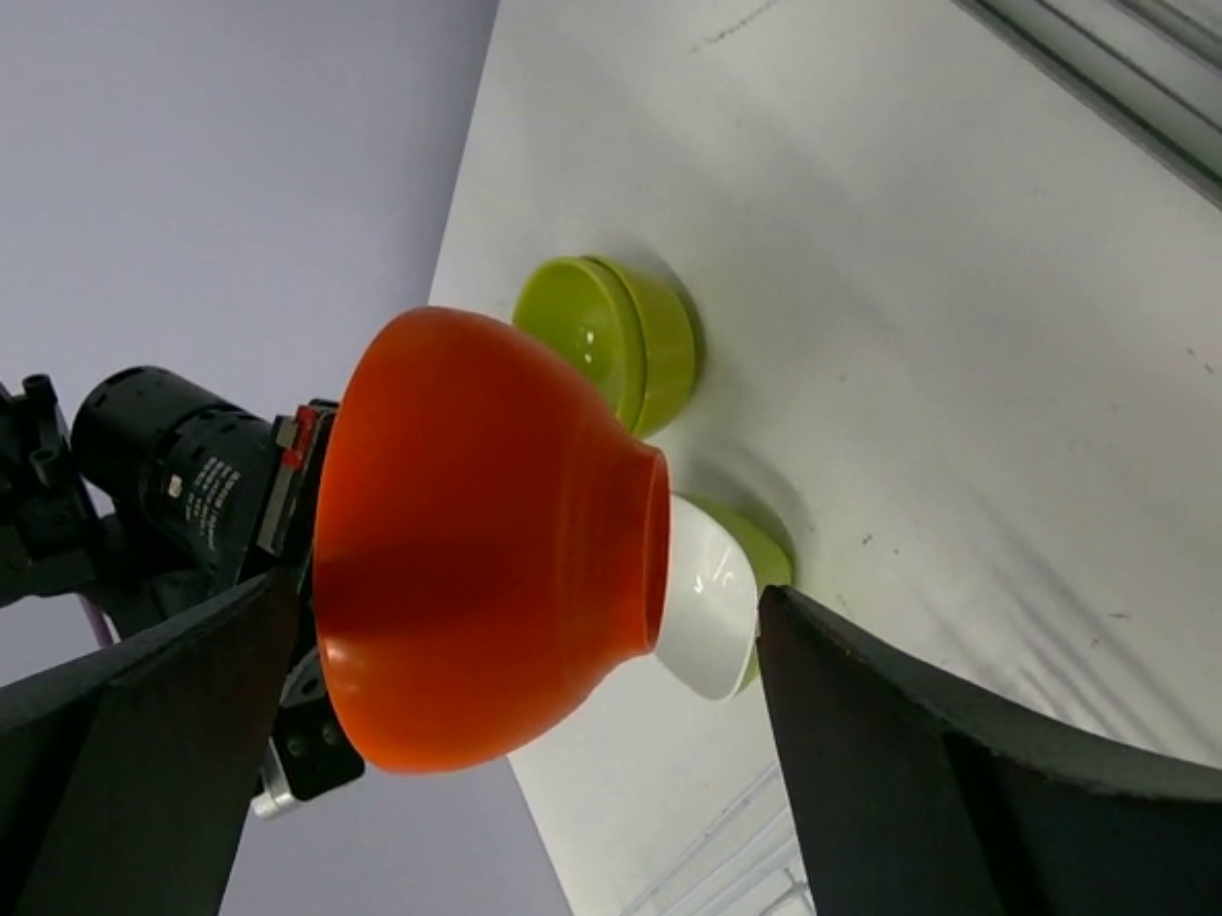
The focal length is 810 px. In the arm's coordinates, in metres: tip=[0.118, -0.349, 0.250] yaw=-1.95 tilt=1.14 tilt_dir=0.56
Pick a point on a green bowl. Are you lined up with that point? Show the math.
Green bowl: at (575, 309)
Spot straight below the gripper: (1178, 448)
Gap right in the image ≈ -0.293 m
Gap up in the image ≈ 0.023 m
Image right, in the arm's axes = (cos(yaw), sin(yaw)) = (cos(-1.95), sin(-1.95)) = (-0.370, -0.929)
Image up, in the arm's axes = (-sin(yaw), cos(yaw)) = (0.929, -0.370)
Move = gap right × image right + gap up × image up = -0.293 × (-0.370, -0.929) + 0.023 × (0.929, -0.370) = (0.130, 0.264) m
New position = tip + move = (0.118, -0.349) + (0.130, 0.264) = (0.248, -0.085) m
Distance to move = √(0.130² + 0.264²) = 0.294 m
Lined up (within 0.02 m)? 0.294 ≥ 0.02, so no
